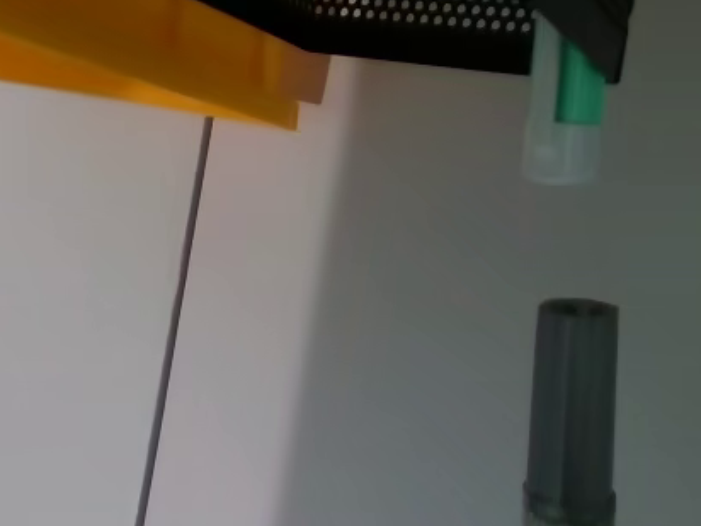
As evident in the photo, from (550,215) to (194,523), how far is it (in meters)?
0.180

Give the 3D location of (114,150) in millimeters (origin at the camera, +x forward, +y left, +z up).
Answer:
(417, 96, 46)

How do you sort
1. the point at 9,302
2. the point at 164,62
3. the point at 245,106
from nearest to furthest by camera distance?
the point at 164,62 < the point at 245,106 < the point at 9,302

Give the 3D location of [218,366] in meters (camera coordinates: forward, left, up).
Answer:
(0.399, 0.051, -0.040)

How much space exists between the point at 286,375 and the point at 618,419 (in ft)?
0.392

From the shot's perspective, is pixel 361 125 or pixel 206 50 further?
pixel 361 125

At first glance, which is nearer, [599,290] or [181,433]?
[599,290]

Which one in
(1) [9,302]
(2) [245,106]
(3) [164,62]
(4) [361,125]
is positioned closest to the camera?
(3) [164,62]

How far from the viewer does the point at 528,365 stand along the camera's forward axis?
358 millimetres

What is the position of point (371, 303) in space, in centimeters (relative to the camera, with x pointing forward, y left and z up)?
(37.7, -0.8, -1.5)

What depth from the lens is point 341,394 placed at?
0.381 m

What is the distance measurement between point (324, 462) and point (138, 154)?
14.3 centimetres

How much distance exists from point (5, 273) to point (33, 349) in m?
0.035

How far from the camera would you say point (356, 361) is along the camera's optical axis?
379 mm

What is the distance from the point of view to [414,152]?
0.372m

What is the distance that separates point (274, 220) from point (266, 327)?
0.134ft

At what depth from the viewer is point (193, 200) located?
404 mm

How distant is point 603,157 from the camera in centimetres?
35.0

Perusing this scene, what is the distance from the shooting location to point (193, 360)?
0.403 meters

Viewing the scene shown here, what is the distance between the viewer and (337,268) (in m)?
0.382

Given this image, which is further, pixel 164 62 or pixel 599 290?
pixel 599 290

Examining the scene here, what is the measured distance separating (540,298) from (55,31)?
0.195 metres

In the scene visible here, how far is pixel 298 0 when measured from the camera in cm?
22.2
